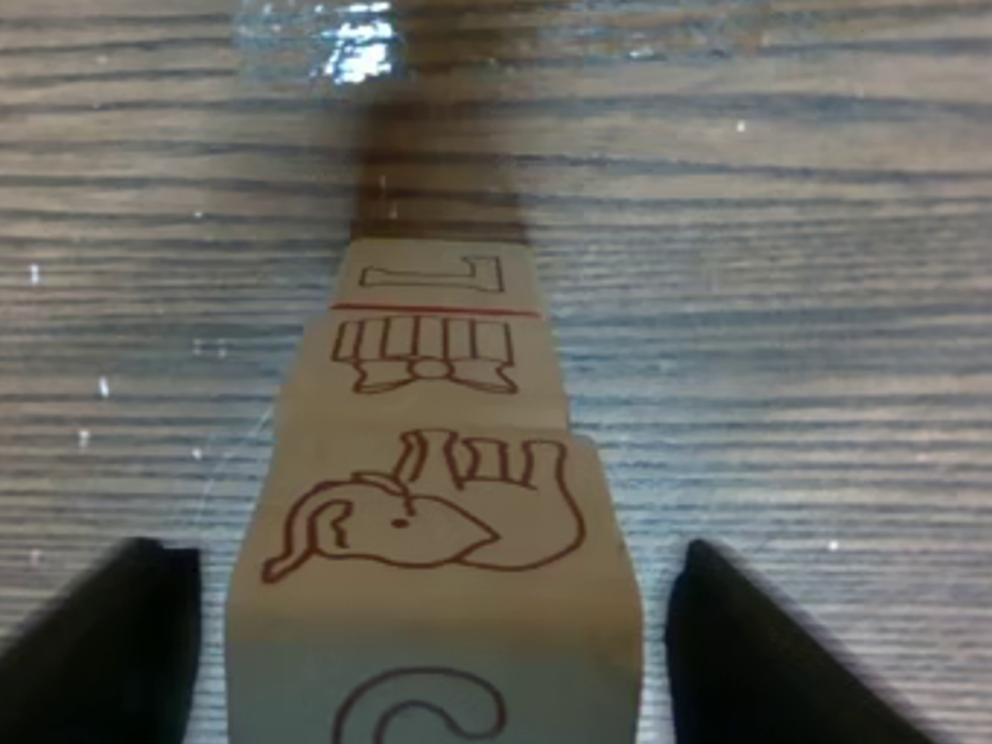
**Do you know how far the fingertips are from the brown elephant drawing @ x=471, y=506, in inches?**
0.7

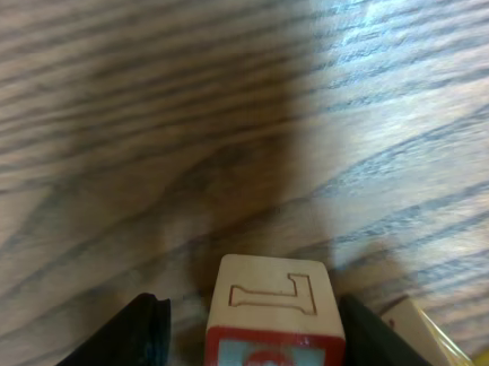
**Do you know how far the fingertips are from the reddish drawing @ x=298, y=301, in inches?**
0.8

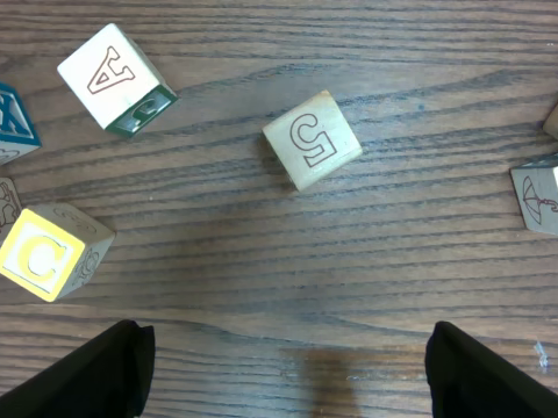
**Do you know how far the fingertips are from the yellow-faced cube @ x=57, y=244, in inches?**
4.2

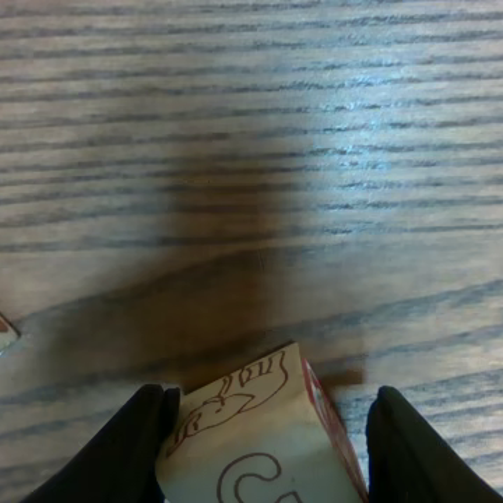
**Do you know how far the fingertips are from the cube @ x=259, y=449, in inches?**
0.8

